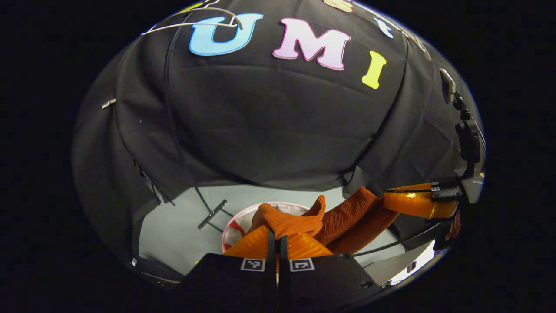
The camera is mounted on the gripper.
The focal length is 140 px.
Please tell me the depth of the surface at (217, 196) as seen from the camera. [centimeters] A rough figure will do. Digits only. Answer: 91
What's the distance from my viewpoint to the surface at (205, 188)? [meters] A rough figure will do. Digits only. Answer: 0.95
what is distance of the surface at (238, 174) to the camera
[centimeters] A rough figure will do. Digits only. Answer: 89
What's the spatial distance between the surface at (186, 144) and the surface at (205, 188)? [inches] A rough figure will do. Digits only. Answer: 18
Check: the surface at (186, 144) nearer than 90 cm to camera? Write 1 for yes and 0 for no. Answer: 1
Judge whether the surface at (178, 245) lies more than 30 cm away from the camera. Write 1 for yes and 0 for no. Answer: 1
